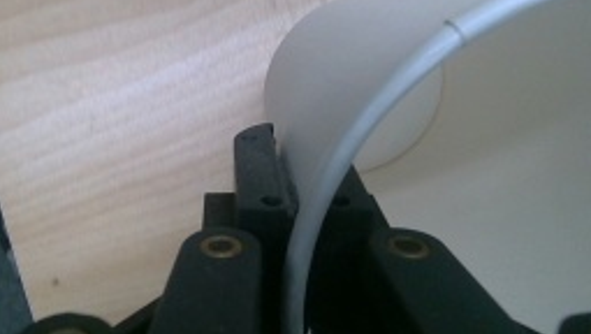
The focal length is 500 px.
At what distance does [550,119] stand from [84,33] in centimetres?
16.5

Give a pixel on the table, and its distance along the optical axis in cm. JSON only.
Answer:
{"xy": [121, 35], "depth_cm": 19.0}

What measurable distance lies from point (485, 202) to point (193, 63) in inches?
4.57

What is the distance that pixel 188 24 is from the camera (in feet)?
0.633

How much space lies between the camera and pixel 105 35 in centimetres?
19.0

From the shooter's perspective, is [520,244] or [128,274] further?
[128,274]

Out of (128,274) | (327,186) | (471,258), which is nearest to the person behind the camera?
(327,186)

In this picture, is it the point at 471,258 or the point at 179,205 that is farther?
the point at 179,205

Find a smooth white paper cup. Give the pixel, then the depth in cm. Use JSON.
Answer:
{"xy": [550, 184], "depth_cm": 16.2}

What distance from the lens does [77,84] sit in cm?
18.9

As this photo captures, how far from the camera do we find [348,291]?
8.4cm

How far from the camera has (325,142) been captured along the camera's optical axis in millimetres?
80

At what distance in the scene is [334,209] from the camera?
0.081 meters

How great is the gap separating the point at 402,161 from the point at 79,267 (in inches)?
5.17

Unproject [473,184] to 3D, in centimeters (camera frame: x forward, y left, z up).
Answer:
(18.0, -5.9, -0.6)

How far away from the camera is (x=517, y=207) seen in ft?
0.558

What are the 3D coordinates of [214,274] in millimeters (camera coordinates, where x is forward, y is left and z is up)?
(68, 11, -15)

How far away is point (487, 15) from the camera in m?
0.073

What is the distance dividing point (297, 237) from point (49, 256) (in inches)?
5.90
